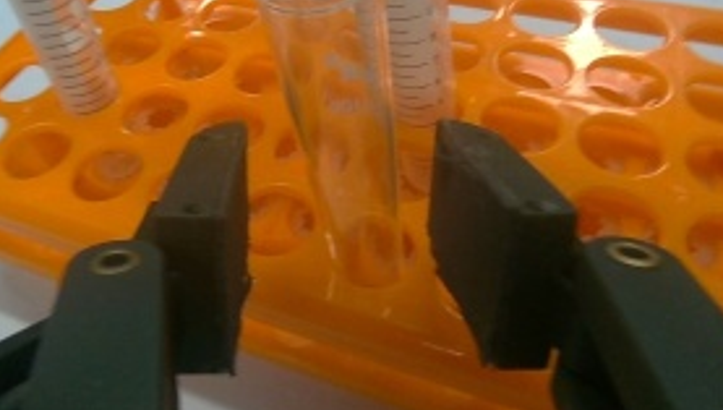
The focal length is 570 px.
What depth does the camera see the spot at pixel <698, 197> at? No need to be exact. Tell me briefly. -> About 13 cm from the camera.
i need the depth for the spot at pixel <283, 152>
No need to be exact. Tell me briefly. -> Maybe 14 cm.
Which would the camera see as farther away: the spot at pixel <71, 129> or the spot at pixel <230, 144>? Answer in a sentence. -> My answer is the spot at pixel <71, 129>.
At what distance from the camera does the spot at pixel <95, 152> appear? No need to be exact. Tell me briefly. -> Estimated at 14 cm.
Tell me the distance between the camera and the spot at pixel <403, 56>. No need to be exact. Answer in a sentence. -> That's 12 cm.
